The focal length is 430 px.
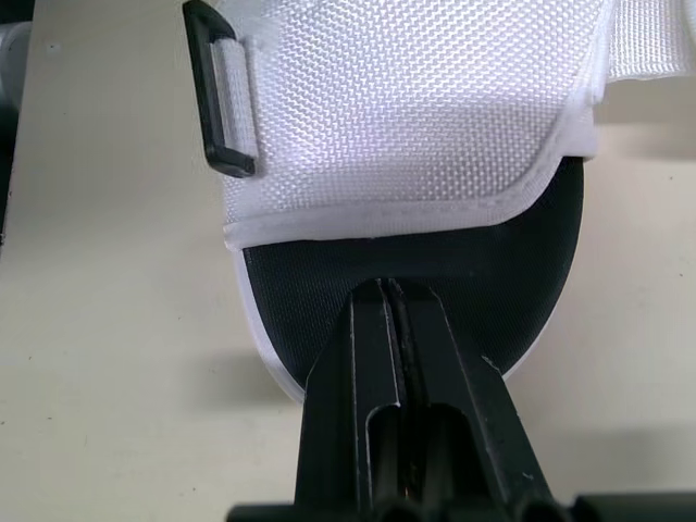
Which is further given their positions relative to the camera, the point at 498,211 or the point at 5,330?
the point at 5,330

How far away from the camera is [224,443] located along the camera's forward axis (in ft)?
0.349

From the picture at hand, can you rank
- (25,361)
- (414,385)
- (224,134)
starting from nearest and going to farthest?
(414,385), (224,134), (25,361)

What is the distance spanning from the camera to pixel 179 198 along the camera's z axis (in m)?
0.123

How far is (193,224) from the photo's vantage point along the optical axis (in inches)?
4.75

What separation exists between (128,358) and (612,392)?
127 millimetres

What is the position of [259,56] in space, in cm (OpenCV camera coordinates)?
(-2.1, -4.8, 9.7)

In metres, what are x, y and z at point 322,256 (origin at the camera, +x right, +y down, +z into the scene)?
(-0.007, -0.002, 0.103)

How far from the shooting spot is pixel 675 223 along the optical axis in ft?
0.401

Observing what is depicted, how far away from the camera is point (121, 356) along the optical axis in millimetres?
113

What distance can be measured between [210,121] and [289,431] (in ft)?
0.247

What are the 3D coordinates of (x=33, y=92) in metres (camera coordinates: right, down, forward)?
(-0.101, -0.054, 0.133)

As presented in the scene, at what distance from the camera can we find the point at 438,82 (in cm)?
9.0

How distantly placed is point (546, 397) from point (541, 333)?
17 mm

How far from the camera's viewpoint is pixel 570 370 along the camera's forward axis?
0.108 m

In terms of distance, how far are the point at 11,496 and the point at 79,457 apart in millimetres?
17

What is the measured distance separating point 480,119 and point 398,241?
0.033m

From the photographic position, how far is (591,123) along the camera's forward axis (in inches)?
4.04

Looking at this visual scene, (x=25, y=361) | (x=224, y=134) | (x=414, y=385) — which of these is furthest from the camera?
(x=25, y=361)

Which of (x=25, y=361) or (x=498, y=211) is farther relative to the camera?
(x=25, y=361)

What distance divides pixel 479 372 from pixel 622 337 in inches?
2.75

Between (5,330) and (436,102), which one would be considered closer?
(436,102)

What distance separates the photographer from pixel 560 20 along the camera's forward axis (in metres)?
0.089
